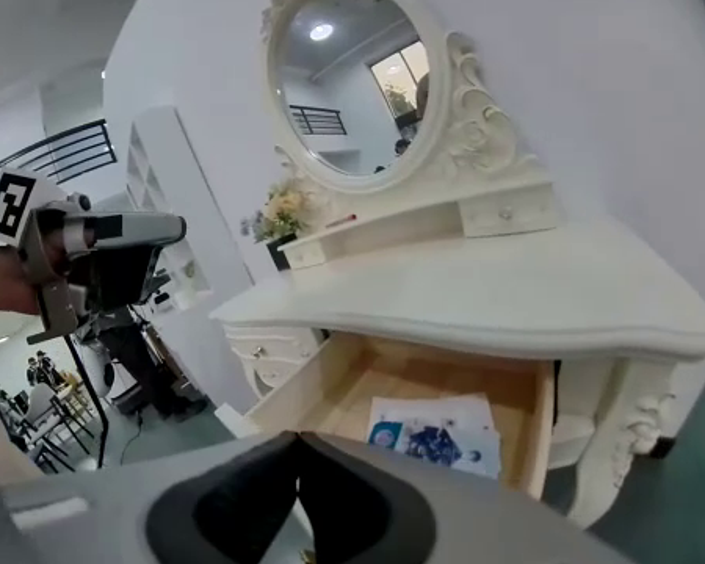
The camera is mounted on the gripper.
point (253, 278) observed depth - 1.39 meters
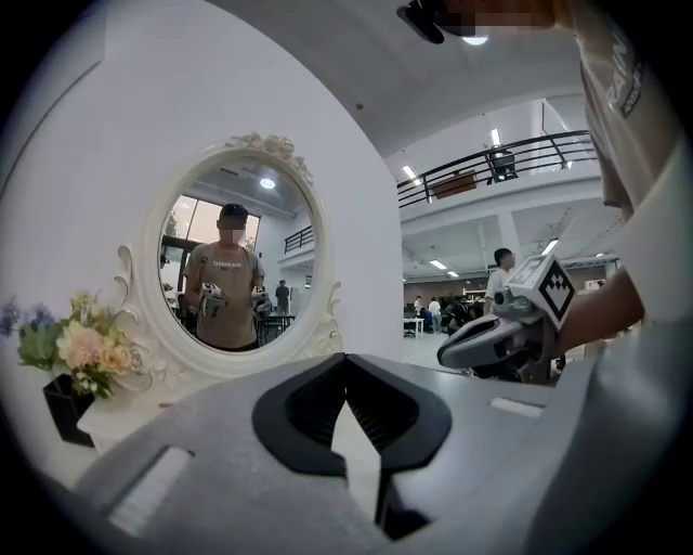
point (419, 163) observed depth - 3.61 meters
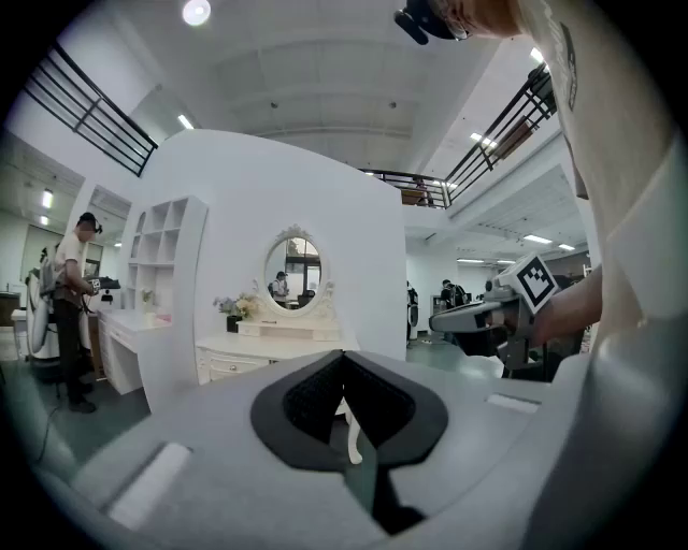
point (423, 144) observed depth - 3.37 meters
